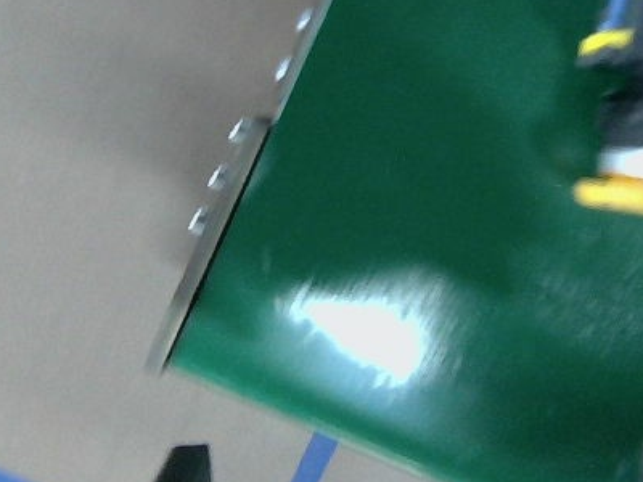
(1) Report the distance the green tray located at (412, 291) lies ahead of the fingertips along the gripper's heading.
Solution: 4.8 centimeters from the fingertips.
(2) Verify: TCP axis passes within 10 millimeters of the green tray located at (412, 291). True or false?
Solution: False.
